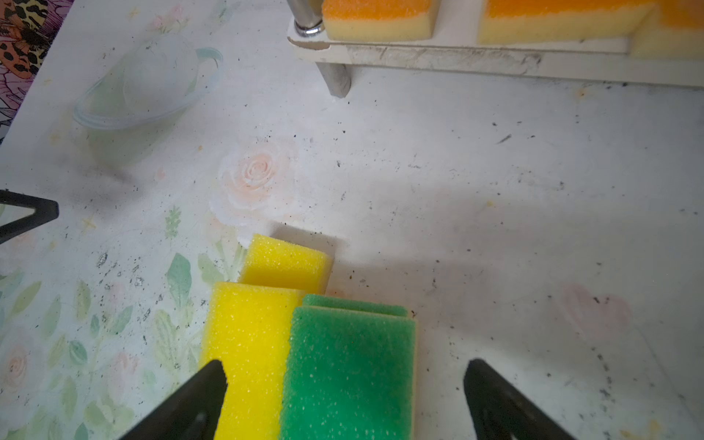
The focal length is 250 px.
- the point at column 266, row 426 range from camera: 152 millimetres.
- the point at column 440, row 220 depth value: 191 millimetres.
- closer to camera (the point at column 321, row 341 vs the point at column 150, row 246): The point at column 321, row 341.
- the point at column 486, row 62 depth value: 146 millimetres.
